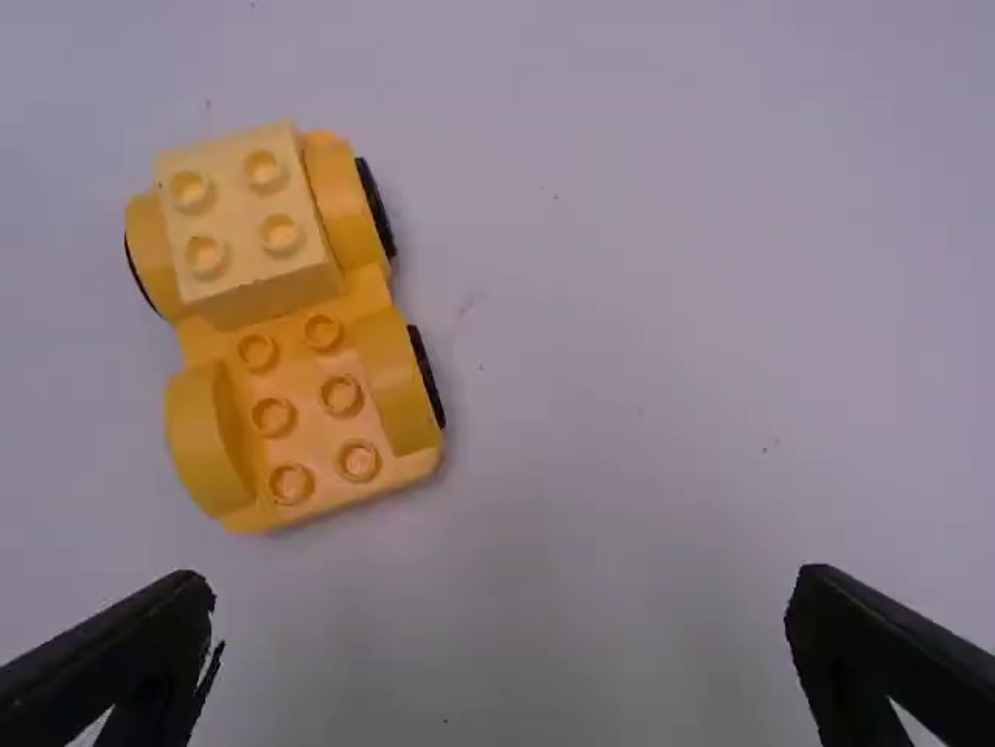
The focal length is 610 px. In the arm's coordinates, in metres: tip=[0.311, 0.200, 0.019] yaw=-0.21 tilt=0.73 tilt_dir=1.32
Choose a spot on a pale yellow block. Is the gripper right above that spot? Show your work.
Pale yellow block: pixel (249, 221)
Going straight down, the gripper lands at: (497, 586)
Gap right in the picture ~ -0.054 m
Gap up in the picture ~ 0.077 m
Picture right, in the arm's axes = (cos(yaw), sin(yaw)) = (cos(-0.21), sin(-0.21)) = (0.978, -0.208)
Picture up, in the arm's axes = (-sin(yaw), cos(yaw)) = (0.208, 0.978)
Move = gap right * picture right + gap up * picture up = -0.054 * (0.978, -0.208) + 0.077 * (0.208, 0.978) = (-0.037, 0.087) m
Goal = tip + move = (0.311, 0.200) + (-0.037, 0.087) = (0.274, 0.287) m
Distance to move = sqrt((-0.037)**2 + 0.087**2) = 0.095 m
Lined up (within 0.02 m)? 0.095 >= 0.02, so no
